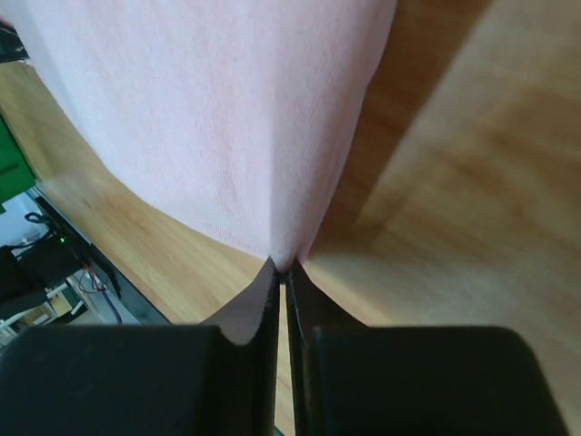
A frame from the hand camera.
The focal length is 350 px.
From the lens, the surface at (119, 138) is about 7.5 inches away.
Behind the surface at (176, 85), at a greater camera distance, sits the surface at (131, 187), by 2.9 inches.
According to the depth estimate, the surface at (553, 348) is 3.8 inches from the camera.
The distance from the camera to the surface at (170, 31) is 4.8 inches.
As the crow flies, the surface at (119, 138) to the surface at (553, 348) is 8.2 inches.
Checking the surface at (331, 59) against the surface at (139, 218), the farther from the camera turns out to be the surface at (139, 218).
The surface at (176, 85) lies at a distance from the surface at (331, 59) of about 3.0 inches.
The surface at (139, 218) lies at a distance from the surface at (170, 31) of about 7.1 inches.
